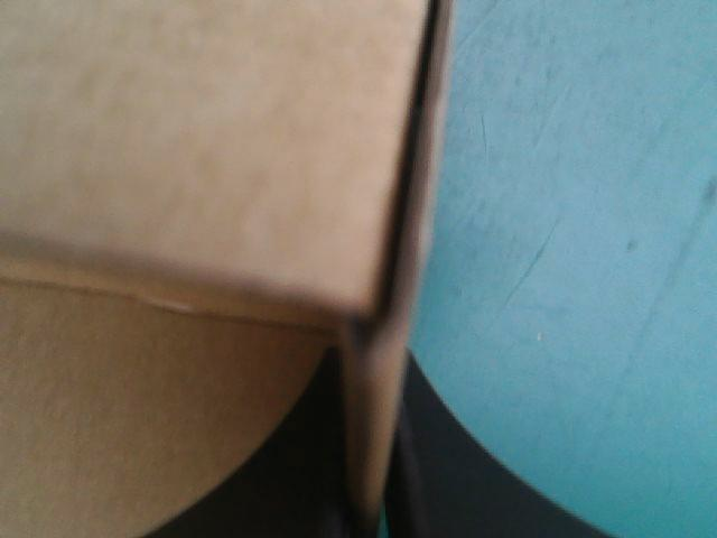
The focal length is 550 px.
The estimated depth of the surface at 657,28 from the camera is 7.9 in.
The depth of the surface at 638,58 is 8.0 in.
From the lens, the surface at 630,271 is about 8.5 in away.
The range from the camera to the surface at 538,351 is 8.7 in.
